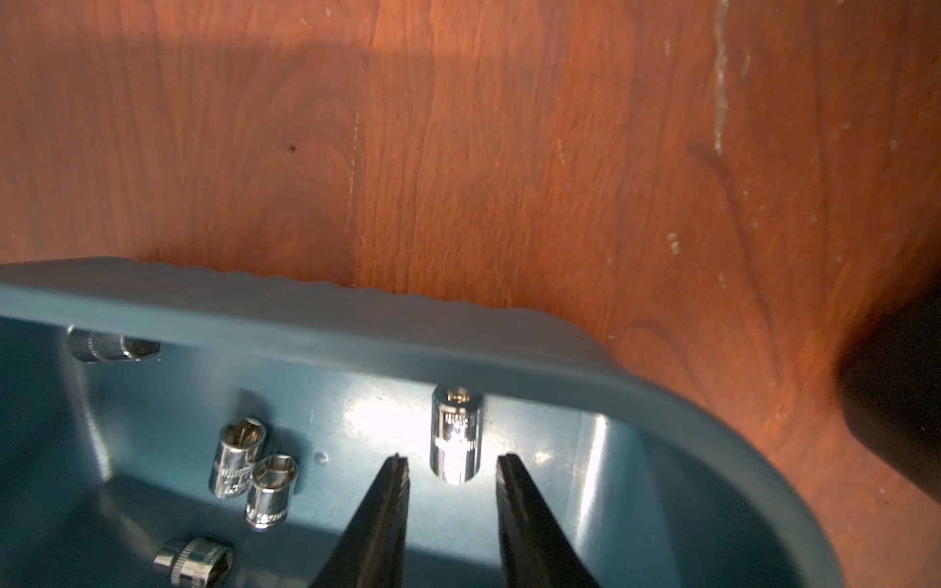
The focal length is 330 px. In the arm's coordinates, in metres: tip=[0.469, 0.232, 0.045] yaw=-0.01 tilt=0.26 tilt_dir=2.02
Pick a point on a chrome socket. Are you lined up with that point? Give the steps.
Chrome socket: pixel (456, 405)
Spot straight below the gripper: (464, 452)
Gap right in the picture ≈ -0.003 m
Gap up in the picture ≈ 0.014 m
Picture right, in the arm's axes = (cos(yaw), sin(yaw)) = (cos(-0.01), sin(-0.01)) = (1.000, -0.010)
Picture up, in the arm's axes = (-sin(yaw), cos(yaw)) = (0.010, 1.000)
Move = gap right · picture right + gap up · picture up = -0.003 · (1.000, -0.010) + 0.014 · (0.010, 1.000) = (-0.003, 0.014) m
Goal = tip + move = (0.469, 0.232) + (-0.003, 0.014) = (0.466, 0.246) m
Distance to move = √((-0.003)² + 0.014²) = 0.014 m
Lined up (within 0.02 m)? 0.014 < 0.02, so yes
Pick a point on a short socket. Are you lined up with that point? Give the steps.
Short socket: pixel (243, 433)
Spot straight below the gripper: (464, 452)
Gap right in the picture ≈ -0.088 m
Gap up in the picture ≈ -0.010 m, ignoring height (the point only appears above the landing spot because of the viewpoint)
Picture right, in the arm's axes = (cos(yaw), sin(yaw)) = (cos(-0.01), sin(-0.01)) = (1.000, -0.010)
Picture up, in the arm's axes = (-sin(yaw), cos(yaw)) = (0.010, 1.000)
Move = gap right · picture right + gap up · picture up = -0.088 · (1.000, -0.010) + (-0.010) · (0.010, 1.000) = (-0.088, -0.009) m
Goal = tip + move = (0.469, 0.232) + (-0.088, -0.009) = (0.381, 0.223) m
Distance to move = √((-0.088)² + (-0.009)²) = 0.088 m
Lined up (within 0.02 m)? 0.088 ≥ 0.02, so no
